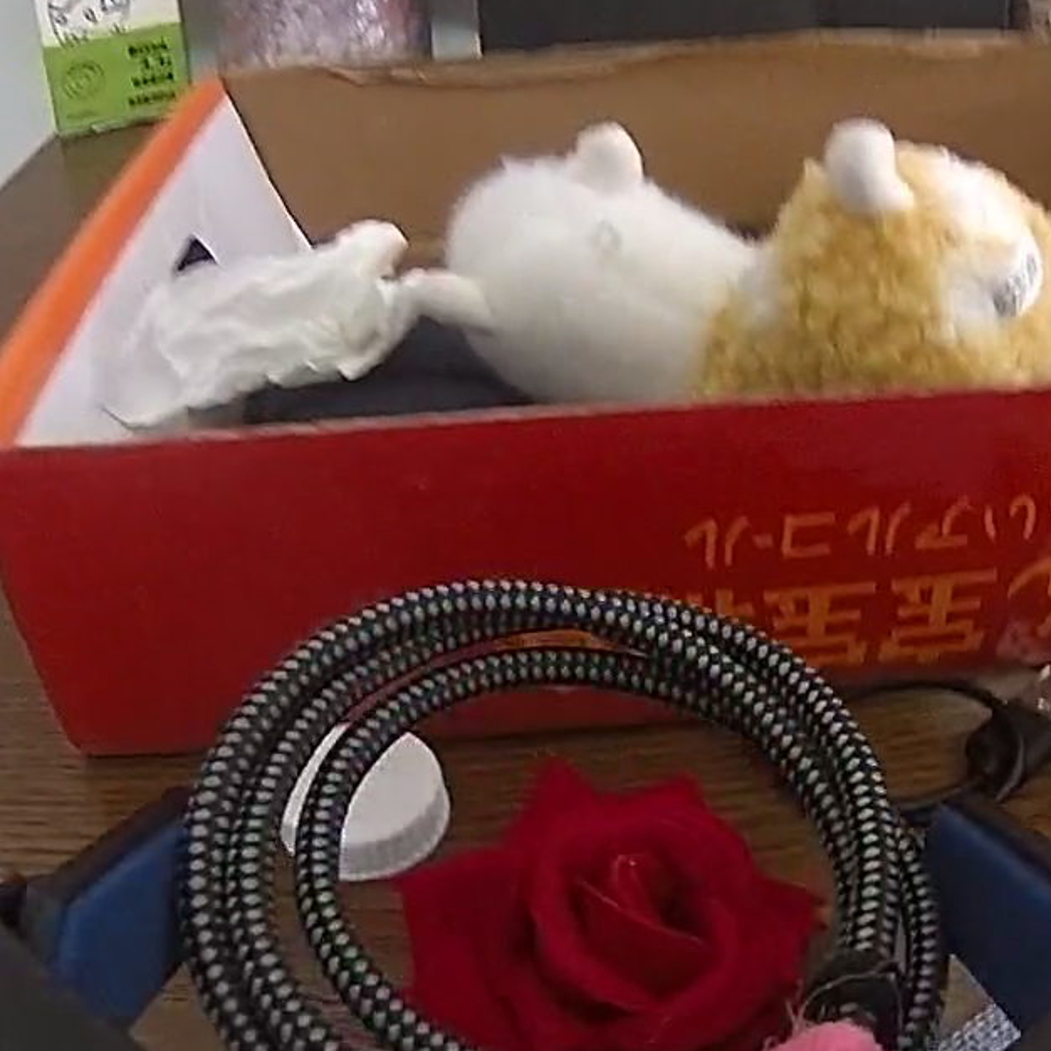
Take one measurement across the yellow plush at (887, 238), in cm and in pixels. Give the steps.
Physical span ≈ 4.2 cm
Edges: (884, 129), (893, 390)
Apparent span = √((893 - 884)² + (390 - 129)²) = 261 px
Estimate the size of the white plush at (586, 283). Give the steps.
Physical span ≈ 5.1 cm
Edges: (502, 377), (667, 195)
Apparent span = √((667 - 502)² + (377 - 195)²) = 246 px
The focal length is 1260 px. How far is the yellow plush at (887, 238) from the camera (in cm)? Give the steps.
Depth = focal length · physical span / apparent span = 1260 · 4.2 / 261 = 20.3 cm
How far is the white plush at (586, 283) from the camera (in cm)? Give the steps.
Depth = focal length · physical span / apparent span = 1260 · 5.1 / 246 = 26.1 cm
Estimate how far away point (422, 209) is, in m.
0.407
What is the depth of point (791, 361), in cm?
20.6
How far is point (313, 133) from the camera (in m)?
0.389
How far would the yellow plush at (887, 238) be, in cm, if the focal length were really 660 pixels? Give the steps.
Depth = focal length · physical span / apparent span = 660 · 4.2 / 261 = 10.6 cm
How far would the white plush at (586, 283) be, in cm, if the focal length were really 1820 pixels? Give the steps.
Depth = focal length · physical span / apparent span = 1820 · 5.1 / 246 = 37.7 cm
